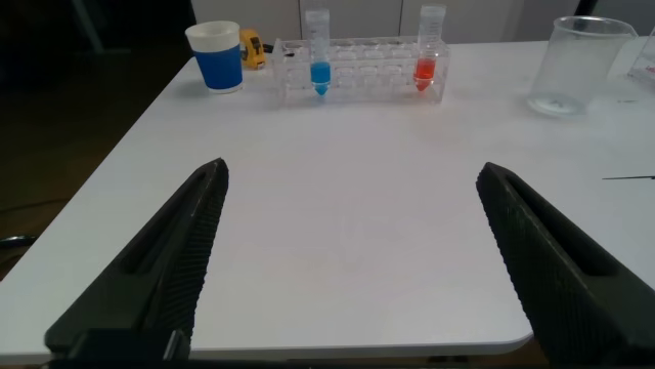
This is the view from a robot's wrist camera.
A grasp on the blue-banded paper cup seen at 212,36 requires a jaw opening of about 6.4 cm.
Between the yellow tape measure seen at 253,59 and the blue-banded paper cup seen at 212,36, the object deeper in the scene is the yellow tape measure.
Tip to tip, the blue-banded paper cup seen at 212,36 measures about 10.6 cm.
